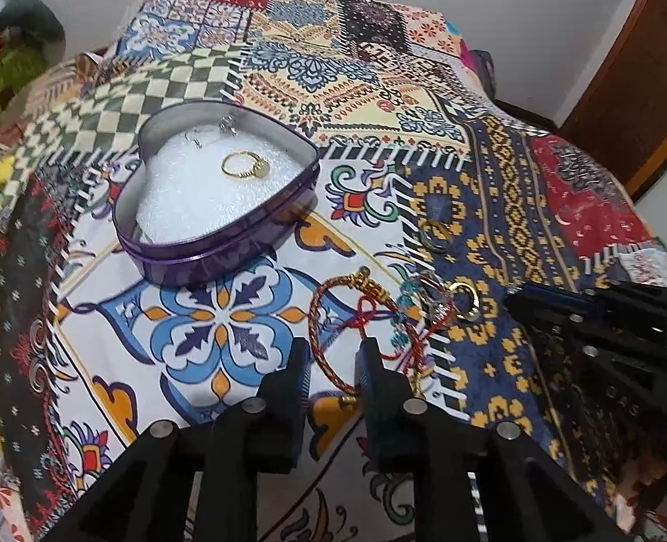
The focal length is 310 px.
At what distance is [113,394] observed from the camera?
93 millimetres

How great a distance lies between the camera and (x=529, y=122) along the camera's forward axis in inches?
63.33

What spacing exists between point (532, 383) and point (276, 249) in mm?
156

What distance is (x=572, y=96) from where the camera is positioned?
1327mm

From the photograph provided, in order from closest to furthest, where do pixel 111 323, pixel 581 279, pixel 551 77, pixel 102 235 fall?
pixel 111 323
pixel 102 235
pixel 581 279
pixel 551 77

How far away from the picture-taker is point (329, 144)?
18.0 centimetres

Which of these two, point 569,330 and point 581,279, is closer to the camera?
point 569,330

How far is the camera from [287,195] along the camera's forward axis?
130mm

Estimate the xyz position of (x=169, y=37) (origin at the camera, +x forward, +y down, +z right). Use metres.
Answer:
(0.321, -0.363, -0.257)

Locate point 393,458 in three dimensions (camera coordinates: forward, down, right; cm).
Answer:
(6.3, 4.5, 1.4)

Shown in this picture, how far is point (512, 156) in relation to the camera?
212 millimetres

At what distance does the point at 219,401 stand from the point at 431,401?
9.0 centimetres

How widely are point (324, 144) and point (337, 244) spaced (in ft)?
0.230

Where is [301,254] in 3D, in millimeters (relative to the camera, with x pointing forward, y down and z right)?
(149, -8, -16)

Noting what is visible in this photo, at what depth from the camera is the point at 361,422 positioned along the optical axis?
114mm

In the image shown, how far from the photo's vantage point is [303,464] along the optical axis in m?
0.094

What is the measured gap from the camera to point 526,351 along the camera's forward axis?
0.145 metres

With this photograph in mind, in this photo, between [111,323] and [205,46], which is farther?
[205,46]

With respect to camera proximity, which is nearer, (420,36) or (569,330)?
(569,330)

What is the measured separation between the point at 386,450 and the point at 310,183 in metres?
0.118

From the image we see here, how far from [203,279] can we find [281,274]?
0.036 m

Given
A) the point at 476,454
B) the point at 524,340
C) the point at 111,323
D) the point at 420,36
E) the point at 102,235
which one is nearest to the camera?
the point at 476,454

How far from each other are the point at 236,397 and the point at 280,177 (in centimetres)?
9.9
